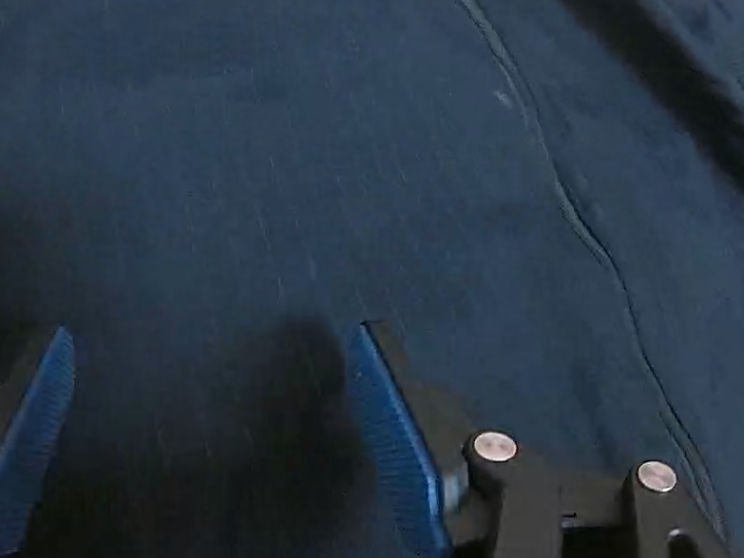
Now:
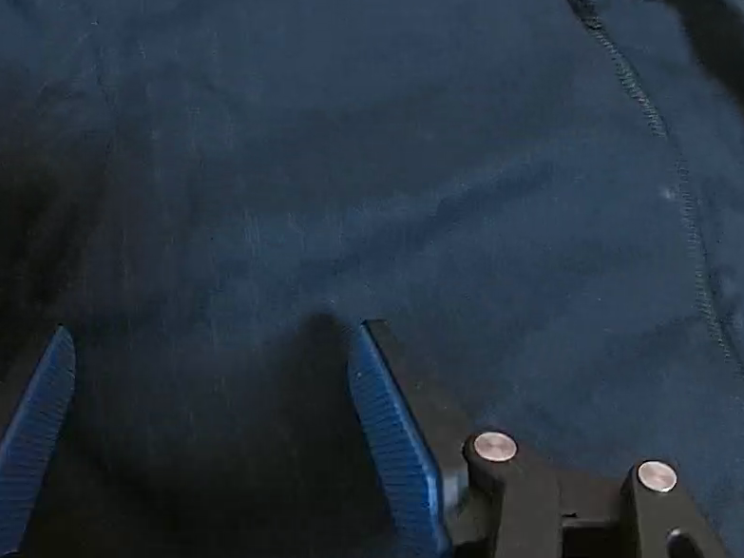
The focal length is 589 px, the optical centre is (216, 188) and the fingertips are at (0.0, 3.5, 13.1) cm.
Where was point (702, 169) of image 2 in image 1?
[543, 77]
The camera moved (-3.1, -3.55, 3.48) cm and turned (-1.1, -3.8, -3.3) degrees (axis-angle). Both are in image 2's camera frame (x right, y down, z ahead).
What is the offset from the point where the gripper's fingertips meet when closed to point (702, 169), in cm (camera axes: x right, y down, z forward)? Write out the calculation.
Same point in image 1: (543, 77)
Lens distortion: too large to triangulate
Depth ~ 15.3 cm
Right of the camera ~ 17.0 cm
Down from the camera ~ -0.6 cm
Offset = (right, down, depth) - fingertips = (17.0, -0.6, 15.3) - (0.0, 3.5, 13.1) = (17.0, -4.1, 2.2) cm
Is that point where the fingertips would close? no
